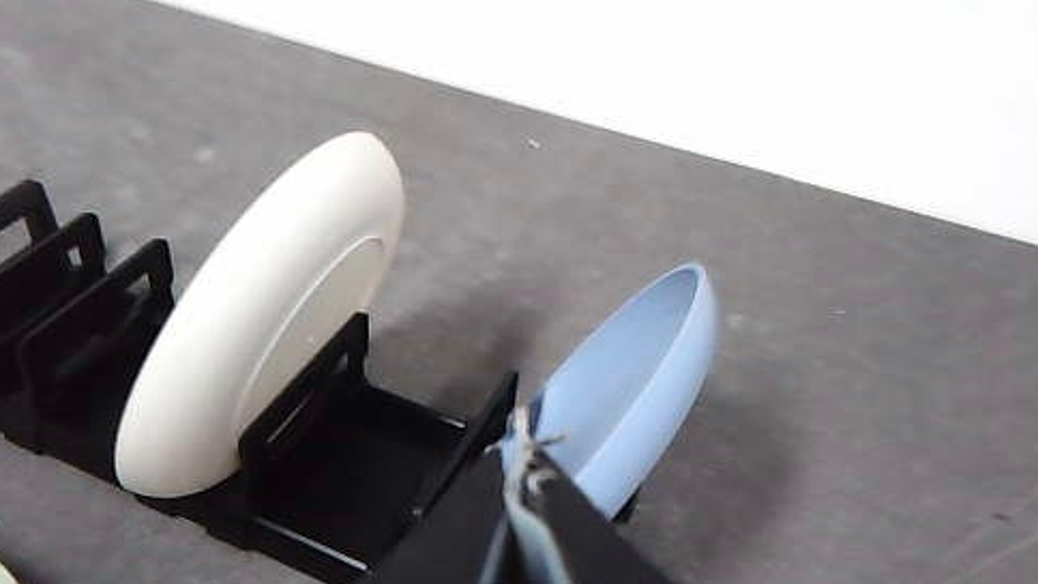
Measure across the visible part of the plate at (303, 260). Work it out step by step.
Physical size: about 18.3 cm
Edge pixels: (124, 487), (388, 153)
Size in pixels = sqrt((388 - 124)^2 + (487 - 153)^2) = 426 px
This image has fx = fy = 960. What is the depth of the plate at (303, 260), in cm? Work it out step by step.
Depth = focal length * physical size / size in pixels = 960 * 18.3 / 426 = 41.2 cm
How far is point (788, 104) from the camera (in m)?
0.76
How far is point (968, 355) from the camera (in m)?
0.63
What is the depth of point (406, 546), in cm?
9.8
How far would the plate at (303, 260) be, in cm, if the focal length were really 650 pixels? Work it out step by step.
Depth = focal length * physical size / size in pixels = 650 * 18.3 / 426 = 27.9 cm
